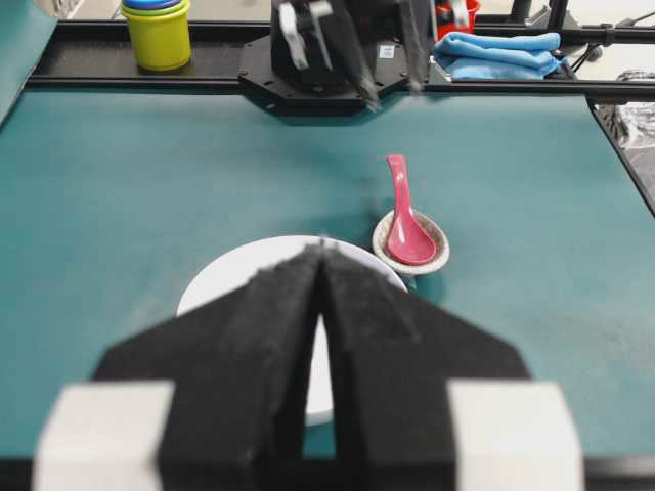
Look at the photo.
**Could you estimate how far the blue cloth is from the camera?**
34.6 in.

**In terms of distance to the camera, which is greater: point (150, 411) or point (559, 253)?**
Point (559, 253).

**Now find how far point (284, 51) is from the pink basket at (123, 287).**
No pink basket in this image.

